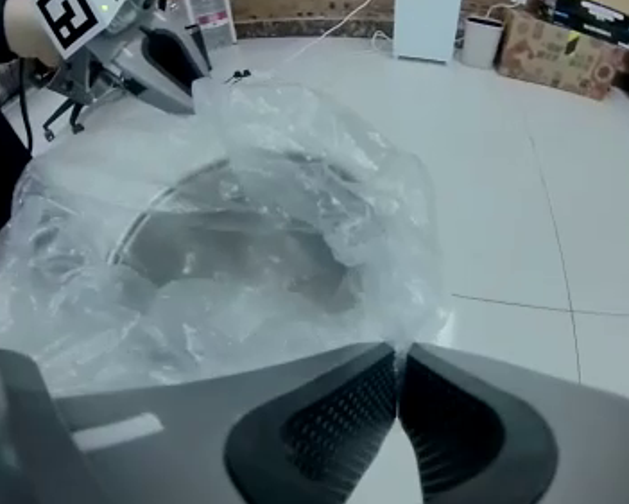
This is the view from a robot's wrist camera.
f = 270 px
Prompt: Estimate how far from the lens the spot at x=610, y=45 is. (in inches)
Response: 20.0 in.

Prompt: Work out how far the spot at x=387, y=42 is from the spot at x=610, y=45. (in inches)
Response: ~49.2 in

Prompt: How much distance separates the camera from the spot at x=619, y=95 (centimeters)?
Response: Looks like 72.8 cm.

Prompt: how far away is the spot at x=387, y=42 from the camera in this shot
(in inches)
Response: I'd say 51.3 in.

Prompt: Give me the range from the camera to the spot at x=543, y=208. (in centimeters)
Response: The spot at x=543, y=208 sits about 49.6 cm away.

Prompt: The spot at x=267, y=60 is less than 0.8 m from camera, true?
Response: No

